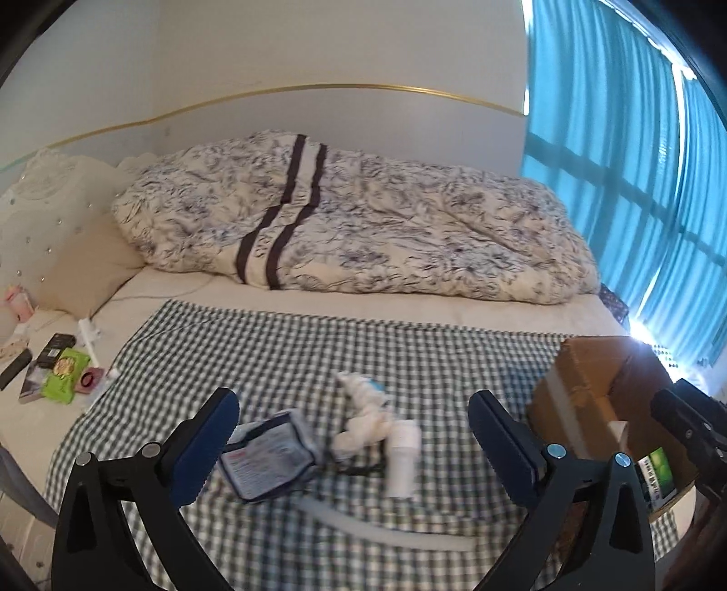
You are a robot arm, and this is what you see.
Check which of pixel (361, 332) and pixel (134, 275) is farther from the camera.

The more distant is pixel (134, 275).

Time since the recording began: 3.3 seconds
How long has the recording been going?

It has been going for 3.3 seconds.

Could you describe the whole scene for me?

A bed with a padded headboard has a floral duvet bunched up along its far side and a checked cloth spread across the front. Several items lie on the cloth, including a clear-looking packet and a white cylindrical object, with an open cardboard box on the right. Dark gripper fingers reach in from the bottom, and bright blue curtains hang at the right.

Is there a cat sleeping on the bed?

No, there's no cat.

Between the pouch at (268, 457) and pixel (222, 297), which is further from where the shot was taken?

That would be pixel (222, 297).

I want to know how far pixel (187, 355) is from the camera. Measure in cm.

46.0cm, roughly.

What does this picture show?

It shows two dark grippers over a bed covered with a checked cloth, with assorted small items and an open cardboard box on it.

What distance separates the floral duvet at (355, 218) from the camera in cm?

Roughly 83.4cm.

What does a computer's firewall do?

It filters network traffic to block unwanted connections.

